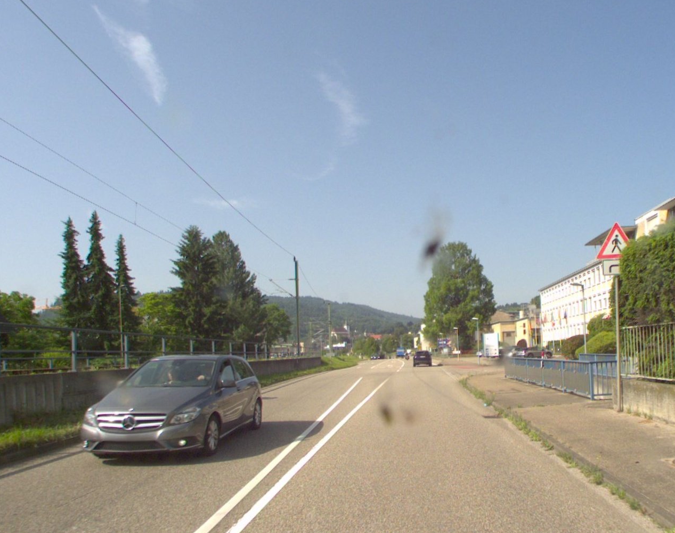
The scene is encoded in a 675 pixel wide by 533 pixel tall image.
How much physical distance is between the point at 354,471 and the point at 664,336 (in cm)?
611

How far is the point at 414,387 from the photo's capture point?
2249 centimetres

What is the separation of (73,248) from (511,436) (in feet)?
167

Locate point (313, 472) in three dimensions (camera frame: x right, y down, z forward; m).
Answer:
(-0.30, 2.67, 6.53)

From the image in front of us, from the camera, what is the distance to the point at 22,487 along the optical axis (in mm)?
6466

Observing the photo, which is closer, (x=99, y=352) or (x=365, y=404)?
(x=365, y=404)

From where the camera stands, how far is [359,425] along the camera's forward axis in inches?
424

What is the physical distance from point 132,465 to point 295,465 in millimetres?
2402

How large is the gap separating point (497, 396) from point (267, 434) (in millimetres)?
8377

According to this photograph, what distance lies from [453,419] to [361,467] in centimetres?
524

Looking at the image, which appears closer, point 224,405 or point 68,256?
point 224,405

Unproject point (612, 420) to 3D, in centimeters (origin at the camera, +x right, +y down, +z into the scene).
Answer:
(522, 285, 890)

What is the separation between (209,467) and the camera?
281 inches

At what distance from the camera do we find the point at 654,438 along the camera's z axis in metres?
7.01

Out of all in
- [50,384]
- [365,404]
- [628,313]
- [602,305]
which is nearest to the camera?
[628,313]

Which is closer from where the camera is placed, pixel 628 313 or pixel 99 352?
pixel 628 313

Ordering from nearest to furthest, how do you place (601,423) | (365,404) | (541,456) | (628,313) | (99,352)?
(541,456) < (601,423) < (628,313) < (365,404) < (99,352)

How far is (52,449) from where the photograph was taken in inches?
347

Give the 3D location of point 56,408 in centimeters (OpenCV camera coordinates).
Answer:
(-585, 302, 1141)

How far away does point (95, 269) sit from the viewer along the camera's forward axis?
167 feet

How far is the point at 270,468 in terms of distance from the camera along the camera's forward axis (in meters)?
6.90

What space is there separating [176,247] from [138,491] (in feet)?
215

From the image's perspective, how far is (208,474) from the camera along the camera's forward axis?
22.0 ft
